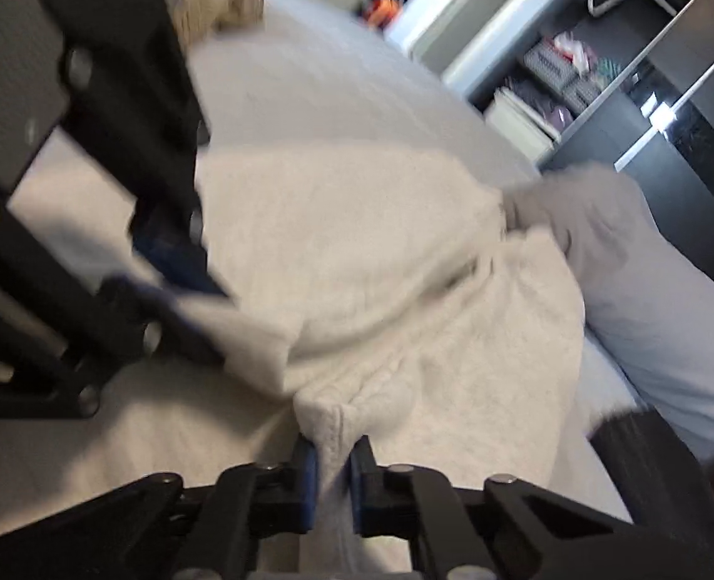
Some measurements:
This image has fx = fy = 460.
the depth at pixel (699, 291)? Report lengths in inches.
23.5 inches, roughly.
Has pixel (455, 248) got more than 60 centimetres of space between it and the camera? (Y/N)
N
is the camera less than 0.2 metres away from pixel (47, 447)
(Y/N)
Y
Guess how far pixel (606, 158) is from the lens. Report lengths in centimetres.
I'd estimate 208.2 centimetres.
